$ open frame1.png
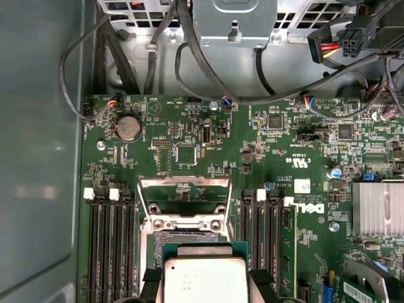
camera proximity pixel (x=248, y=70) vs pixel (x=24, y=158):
pixel (x=24, y=158)
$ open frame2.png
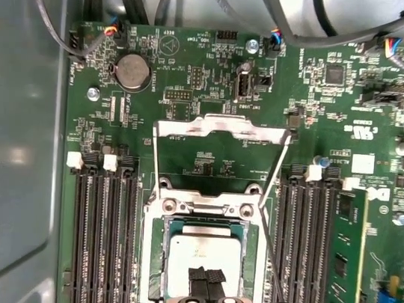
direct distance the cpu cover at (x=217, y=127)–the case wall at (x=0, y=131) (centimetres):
9
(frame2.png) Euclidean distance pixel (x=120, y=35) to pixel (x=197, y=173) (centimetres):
9
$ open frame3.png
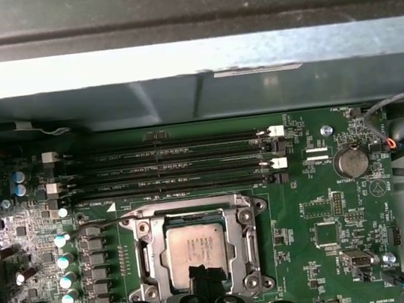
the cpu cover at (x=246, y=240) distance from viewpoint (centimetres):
20
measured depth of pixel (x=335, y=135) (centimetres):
21
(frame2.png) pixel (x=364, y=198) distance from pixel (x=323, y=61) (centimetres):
9
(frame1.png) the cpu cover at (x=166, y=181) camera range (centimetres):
24
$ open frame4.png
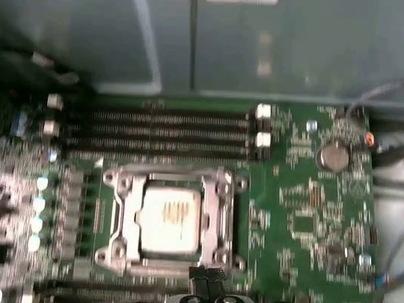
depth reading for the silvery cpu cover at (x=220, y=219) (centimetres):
20
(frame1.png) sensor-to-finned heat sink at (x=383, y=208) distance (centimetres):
24
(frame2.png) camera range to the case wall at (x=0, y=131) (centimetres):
12
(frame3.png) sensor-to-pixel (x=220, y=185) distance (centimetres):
21
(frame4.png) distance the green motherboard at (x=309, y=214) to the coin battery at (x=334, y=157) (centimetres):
5
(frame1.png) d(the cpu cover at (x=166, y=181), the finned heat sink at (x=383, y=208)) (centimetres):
17
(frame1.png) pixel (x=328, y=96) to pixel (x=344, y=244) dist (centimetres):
13
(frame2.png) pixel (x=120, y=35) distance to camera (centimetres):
17
